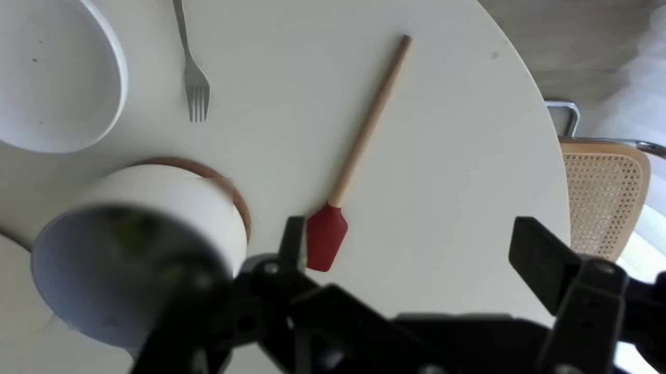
How much distance lies between the spot at pixel <494, 158> and the pot at pixel <208, 208>, point to point in centimeters?
Answer:
34.9 centimeters.
How much distance lies between the spot at pixel <221, 58> and the spot at pixel <456, 38>, point to point in centimeters?
Answer:
25.4 centimeters.
How much distance lies between the spot at pixel <123, 72> and the spot at pixel <14, 98>, point to point in centimeters?
Answer:
15.1 centimeters.
How much distance lies between the spot at pixel <361, 56> and the spot at pixel <44, 23>, point to point in centimeters?
Answer:
32.5 centimeters.
Next: the pot at pixel <208, 208> or the spot at pixel <494, 158>, which is closer to the camera?
Answer:
The pot at pixel <208, 208>.
depth from camera for the spot at pixel <221, 58>
Use centimeters.
Answer:
41.1 centimeters.
